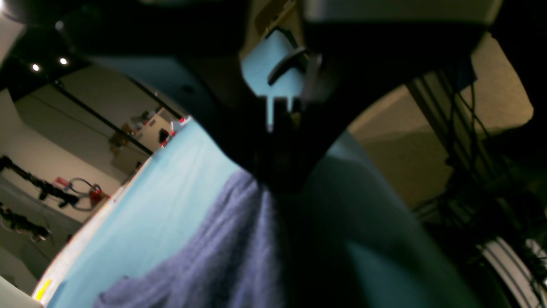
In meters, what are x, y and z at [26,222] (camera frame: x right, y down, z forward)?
(-1.322, 0.361, 1.196)

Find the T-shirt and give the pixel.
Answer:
[213, 248]

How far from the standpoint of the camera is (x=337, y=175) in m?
0.11

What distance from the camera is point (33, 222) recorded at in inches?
49.60

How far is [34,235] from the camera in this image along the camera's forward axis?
1221mm

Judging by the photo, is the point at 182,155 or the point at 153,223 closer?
the point at 153,223

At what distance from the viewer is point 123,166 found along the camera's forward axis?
362.9cm

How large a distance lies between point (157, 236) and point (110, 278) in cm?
8.1

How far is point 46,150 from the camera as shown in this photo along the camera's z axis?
9.928 ft

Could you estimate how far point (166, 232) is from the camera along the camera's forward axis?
214 millimetres

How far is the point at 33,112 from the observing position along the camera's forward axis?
3057 millimetres

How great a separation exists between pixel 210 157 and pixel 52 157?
3985 mm

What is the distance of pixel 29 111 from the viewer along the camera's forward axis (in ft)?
9.97

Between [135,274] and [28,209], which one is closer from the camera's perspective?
[135,274]

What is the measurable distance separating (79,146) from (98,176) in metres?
0.50

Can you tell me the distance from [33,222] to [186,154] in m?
1.55

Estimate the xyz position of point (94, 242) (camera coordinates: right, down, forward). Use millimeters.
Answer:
(-394, 193, 507)

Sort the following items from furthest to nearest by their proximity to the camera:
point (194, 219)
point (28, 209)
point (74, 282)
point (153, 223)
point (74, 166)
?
point (74, 166) → point (28, 209) → point (74, 282) → point (153, 223) → point (194, 219)
